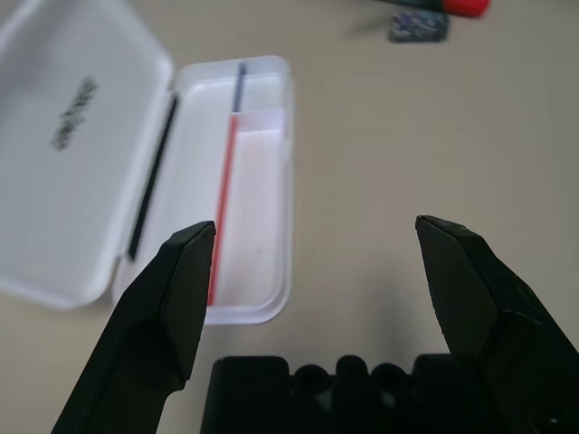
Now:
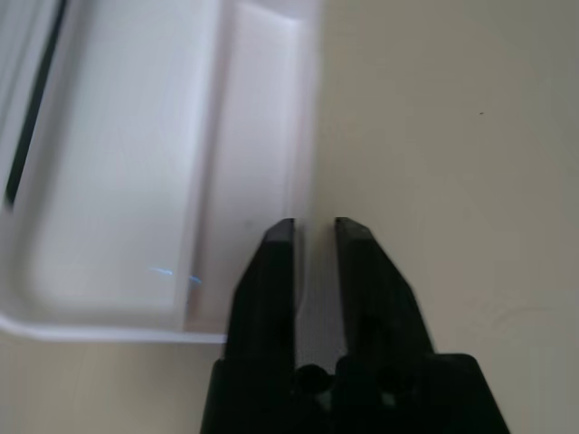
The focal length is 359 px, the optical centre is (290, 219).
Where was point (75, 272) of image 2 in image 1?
hidden
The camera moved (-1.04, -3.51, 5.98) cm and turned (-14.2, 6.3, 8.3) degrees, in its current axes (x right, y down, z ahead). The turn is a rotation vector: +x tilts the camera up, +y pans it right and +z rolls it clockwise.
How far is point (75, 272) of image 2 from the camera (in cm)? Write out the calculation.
Match in image 1: hidden, so can't triangulate
Estimated depth ≈ 11.5 cm
